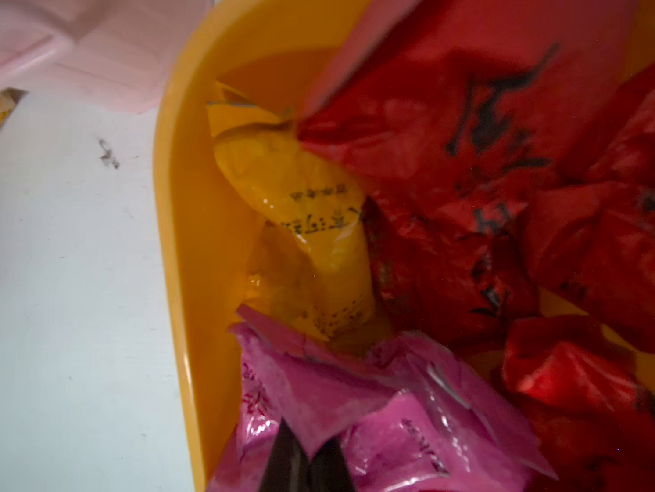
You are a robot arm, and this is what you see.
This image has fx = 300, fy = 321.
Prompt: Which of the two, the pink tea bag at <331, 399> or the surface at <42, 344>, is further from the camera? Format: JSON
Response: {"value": "surface at <42, 344>"}

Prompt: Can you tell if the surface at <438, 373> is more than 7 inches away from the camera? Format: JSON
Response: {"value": false}

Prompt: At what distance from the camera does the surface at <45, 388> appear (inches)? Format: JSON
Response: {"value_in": 7.4}

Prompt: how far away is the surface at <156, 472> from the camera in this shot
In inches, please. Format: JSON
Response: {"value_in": 8.0}

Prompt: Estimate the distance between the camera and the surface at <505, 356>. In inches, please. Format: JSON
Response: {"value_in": 4.2}

